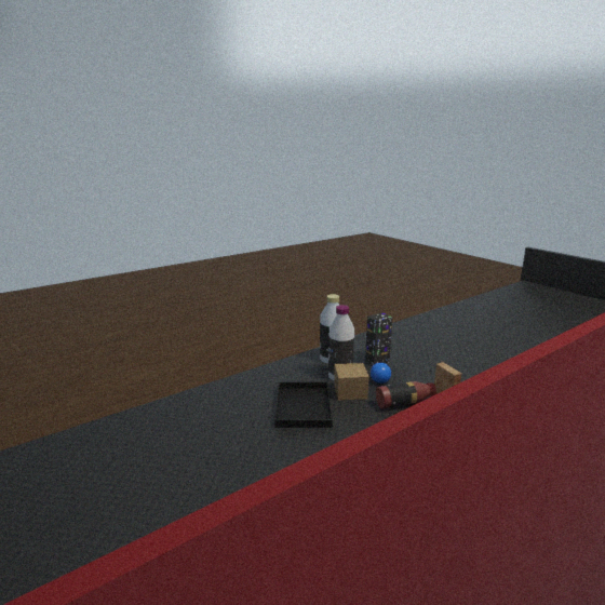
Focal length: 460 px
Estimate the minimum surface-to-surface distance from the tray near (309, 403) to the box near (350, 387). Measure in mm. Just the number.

16

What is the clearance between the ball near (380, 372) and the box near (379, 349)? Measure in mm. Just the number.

54

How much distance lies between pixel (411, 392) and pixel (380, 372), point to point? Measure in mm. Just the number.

102

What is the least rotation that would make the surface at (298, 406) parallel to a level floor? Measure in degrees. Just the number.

0

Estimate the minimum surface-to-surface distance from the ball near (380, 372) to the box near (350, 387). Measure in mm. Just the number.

21

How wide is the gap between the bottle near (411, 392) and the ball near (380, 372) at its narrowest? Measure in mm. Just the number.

51

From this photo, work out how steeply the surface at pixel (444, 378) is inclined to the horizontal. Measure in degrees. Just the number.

90

